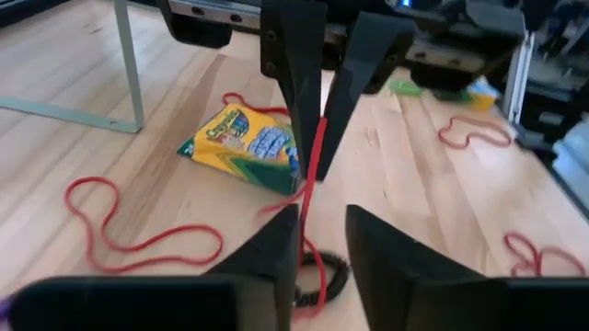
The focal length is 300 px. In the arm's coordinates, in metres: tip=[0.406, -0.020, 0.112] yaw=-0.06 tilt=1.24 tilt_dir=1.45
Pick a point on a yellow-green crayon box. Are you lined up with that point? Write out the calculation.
Yellow-green crayon box: pixel (242, 142)
Spot straight below the gripper: below the picture
Offset right in the picture ≈ -0.047 m
Offset up in the picture ≈ 0.151 m
Picture right, in the arm's axes = (cos(yaw), sin(yaw)) = (cos(-0.06), sin(-0.06)) = (0.998, -0.060)
Picture up, in the arm's axes = (-sin(yaw), cos(yaw)) = (0.060, 0.998)
Move = offset right × picture right + offset up × picture up = -0.047 × (0.998, -0.060) + 0.151 × (0.060, 0.998) = (-0.038, 0.154) m
Goal = tip + move = (0.406, -0.020) + (-0.038, 0.154) = (0.368, 0.134) m
Distance to move = √((-0.038)² + 0.154²) = 0.159 m
Lined up (within 0.02 m)? 0.159 ≥ 0.02, so no
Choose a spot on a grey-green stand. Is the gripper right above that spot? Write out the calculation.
Grey-green stand: pixel (38, 108)
Spot straight below the gripper: below the picture
Offset right in the picture ≈ -0.243 m
Offset up in the picture ≈ 0.179 m
Picture right, in the arm's axes = (cos(yaw), sin(yaw)) = (cos(-0.06), sin(-0.06)) = (0.998, -0.060)
Picture up, in the arm's axes = (-sin(yaw), cos(yaw)) = (0.060, 0.998)
Move = offset right × picture right + offset up × picture up = -0.243 × (0.998, -0.060) + 0.179 × (0.060, 0.998) = (-0.232, 0.193) m
Goal = tip + move = (0.406, -0.020) + (-0.232, 0.193) = (0.174, 0.173) m
Distance to move = √((-0.232)² + 0.193²) = 0.302 m
Lined up (within 0.02 m)? 0.302 ≥ 0.02, so no
